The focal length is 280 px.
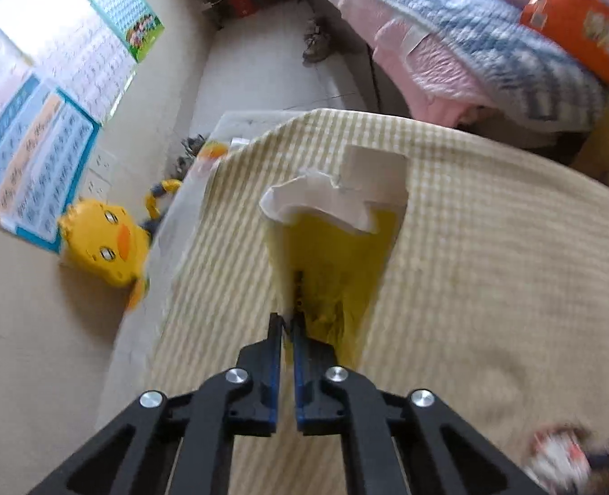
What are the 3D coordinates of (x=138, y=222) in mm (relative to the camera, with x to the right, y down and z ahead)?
(-478, -75, 699)

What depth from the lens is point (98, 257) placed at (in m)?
0.46

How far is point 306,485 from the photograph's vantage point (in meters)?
0.15

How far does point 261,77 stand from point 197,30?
0.75 m

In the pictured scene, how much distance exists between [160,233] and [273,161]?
0.481 ft

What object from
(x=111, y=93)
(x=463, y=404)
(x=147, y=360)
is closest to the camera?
(x=463, y=404)

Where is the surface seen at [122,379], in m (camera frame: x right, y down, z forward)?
(-0.188, 0.138, 0.220)

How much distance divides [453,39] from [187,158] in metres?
0.84

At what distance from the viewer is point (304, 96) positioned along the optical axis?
37.90 inches

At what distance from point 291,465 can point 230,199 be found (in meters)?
0.24

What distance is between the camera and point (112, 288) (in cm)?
56.2

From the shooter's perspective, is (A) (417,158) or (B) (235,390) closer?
(B) (235,390)

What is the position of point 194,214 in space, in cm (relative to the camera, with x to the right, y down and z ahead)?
(-11.2, -3.4, 26.7)

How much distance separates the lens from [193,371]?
0.21 m

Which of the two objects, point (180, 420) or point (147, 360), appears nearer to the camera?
point (180, 420)

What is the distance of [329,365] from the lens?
0.288ft

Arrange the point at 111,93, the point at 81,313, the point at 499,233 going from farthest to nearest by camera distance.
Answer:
1. the point at 111,93
2. the point at 81,313
3. the point at 499,233

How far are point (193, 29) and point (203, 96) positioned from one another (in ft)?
1.99

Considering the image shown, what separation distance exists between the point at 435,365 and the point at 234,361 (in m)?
0.15

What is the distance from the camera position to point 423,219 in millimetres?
210

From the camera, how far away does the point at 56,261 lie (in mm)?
406

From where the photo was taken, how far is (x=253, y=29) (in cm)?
135.7
